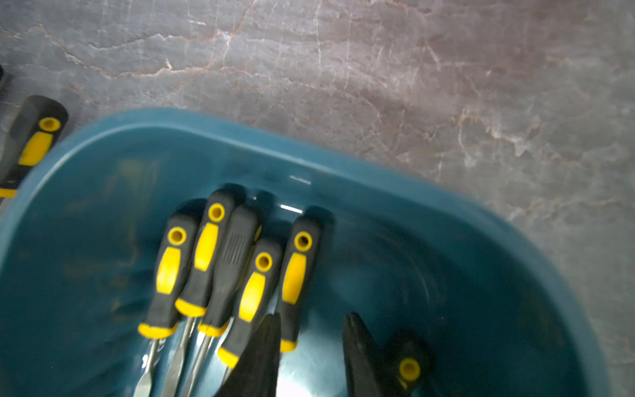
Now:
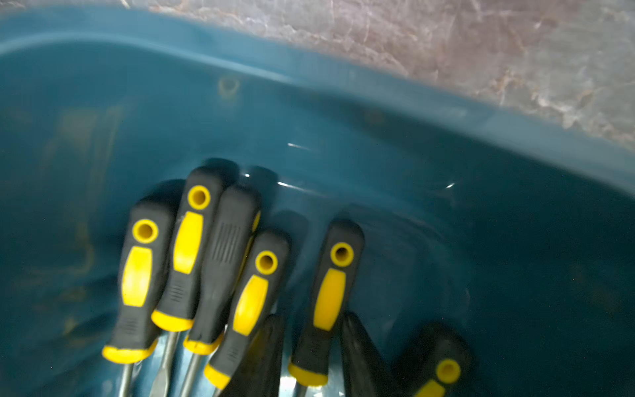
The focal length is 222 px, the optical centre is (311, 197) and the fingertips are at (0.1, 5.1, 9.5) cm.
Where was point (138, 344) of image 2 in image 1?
[164, 323]
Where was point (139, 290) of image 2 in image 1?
[168, 281]
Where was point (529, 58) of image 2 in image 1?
[482, 99]
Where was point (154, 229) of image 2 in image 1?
[183, 235]
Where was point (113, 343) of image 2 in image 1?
[147, 322]
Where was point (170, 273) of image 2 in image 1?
[192, 270]
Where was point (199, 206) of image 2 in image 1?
[216, 219]
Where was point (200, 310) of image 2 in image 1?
[212, 301]
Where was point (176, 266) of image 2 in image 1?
[196, 264]
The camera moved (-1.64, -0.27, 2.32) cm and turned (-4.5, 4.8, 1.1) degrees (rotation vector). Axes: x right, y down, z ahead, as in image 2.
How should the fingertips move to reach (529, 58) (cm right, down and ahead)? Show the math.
In image 1: (482, 99)
Lens distortion: small
With the camera's turn undone = (482, 99) rotated by (4.5, -4.8, -1.1) degrees = (458, 81)
Disparity in x = 458 - 529 = -71 px
Pixels from centre = 458 - 311 = 147 px
Depth = (focal length × move right - pixels from centre × move ahead) / disparity = (222 × (-1.64) - 147 × 2.32) / (-71) = (-364.08 - 341.04) / (-71) = -705.12 / (-71) = 9.9 cm
Right of the camera ≈ 9.8 cm
Down from the camera ≈ -5.8 cm
From the fingertips = (right, down, depth) - fingertips = (9.8, -5.8, 9.9) - (0.1, 5.1, 9.5) = (9.7, -10.9, 0.4) cm
Between the fingers? no
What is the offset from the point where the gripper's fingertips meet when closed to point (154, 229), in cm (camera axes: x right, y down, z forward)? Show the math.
In image 1: (183, 235)
Lens distortion: small, but non-square pixels can throw off triangulation
Depth by eye ≈ 8.6 cm
Right of the camera = (x - centre x) × depth / focal length = (154 - 311) × 8.6 / 222 = -6.1 cm
Down from the camera = (y - centre y) × depth / focal length = (229 - 197) × 8.6 / 222 = 1.2 cm
From the fingertips = (right, down, depth) - fingertips = (-6.1, 1.2, 8.6) - (0.1, 5.1, 9.5) = (-6.2, -3.9, -0.9) cm
Between the fingers? no
